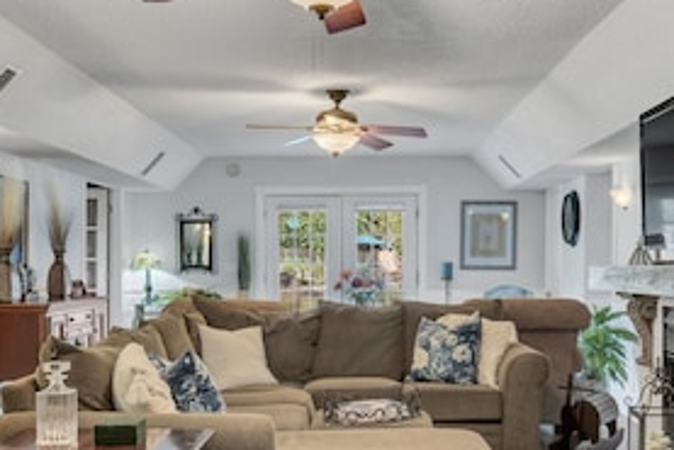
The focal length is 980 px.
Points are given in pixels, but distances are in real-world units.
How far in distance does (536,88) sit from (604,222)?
2.62m

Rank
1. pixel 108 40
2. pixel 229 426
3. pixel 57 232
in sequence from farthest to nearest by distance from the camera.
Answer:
pixel 57 232 → pixel 108 40 → pixel 229 426

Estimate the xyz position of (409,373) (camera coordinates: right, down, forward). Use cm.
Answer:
(48, 98, 643)

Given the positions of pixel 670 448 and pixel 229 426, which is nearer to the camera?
pixel 229 426

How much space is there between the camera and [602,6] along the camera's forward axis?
4978mm

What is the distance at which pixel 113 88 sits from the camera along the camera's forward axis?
7.11 m

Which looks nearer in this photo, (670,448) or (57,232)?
(670,448)

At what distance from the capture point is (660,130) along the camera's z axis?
190 inches

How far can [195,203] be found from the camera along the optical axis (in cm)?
1122

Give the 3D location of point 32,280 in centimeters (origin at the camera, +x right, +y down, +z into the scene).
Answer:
(-244, 45, 783)

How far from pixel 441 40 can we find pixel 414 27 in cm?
32

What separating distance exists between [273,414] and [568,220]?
5716 mm

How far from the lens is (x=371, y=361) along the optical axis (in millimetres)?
6661

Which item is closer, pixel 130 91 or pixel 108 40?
pixel 108 40

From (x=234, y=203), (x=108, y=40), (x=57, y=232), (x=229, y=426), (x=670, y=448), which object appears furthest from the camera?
(x=234, y=203)

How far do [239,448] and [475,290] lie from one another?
806 cm

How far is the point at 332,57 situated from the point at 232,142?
392 centimetres

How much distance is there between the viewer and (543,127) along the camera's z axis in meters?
7.75

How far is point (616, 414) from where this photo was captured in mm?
6342

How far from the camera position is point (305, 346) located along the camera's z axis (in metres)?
6.69

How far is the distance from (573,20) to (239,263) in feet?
21.2

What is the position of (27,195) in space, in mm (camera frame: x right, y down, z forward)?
(-2553, -236, 8123)

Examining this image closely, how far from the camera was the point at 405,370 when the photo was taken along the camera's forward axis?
664 cm
